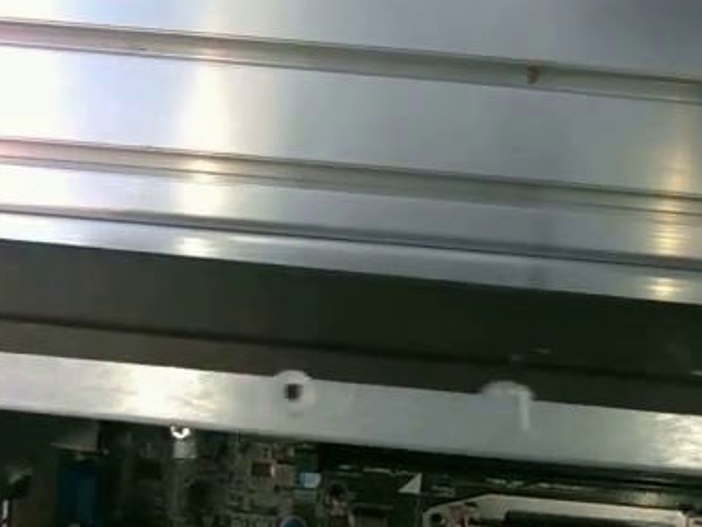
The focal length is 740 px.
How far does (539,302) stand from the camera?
7.9cm

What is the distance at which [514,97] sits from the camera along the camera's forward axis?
0.255 m

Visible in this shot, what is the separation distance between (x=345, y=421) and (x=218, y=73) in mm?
197

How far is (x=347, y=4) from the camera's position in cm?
25.1

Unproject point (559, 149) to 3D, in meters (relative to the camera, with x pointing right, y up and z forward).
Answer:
(0.072, 0.039, 0.254)

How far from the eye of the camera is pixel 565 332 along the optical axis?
0.078m

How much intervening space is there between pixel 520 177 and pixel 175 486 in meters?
0.154

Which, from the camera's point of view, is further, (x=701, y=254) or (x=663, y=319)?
(x=701, y=254)

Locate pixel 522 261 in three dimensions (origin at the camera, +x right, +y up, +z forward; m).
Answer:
(0.060, 0.001, 0.257)

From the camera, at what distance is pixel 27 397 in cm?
8.1

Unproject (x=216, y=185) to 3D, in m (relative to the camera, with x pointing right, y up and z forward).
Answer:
(-0.046, 0.027, 0.256)

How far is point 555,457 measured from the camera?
0.078 meters

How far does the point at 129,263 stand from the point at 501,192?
7.61 inches

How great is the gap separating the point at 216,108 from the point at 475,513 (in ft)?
0.518

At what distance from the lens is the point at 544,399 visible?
0.078 metres

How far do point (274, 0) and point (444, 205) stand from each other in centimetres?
8.9

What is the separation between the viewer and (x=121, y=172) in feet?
0.829

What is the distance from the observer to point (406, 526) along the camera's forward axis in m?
0.228

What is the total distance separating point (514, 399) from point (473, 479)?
0.160 metres

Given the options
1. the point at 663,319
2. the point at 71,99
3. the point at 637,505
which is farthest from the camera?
the point at 71,99

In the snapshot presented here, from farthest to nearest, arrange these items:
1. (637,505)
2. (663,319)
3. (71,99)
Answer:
(71,99) > (637,505) > (663,319)

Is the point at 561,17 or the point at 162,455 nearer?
the point at 162,455

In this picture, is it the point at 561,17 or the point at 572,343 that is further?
the point at 561,17
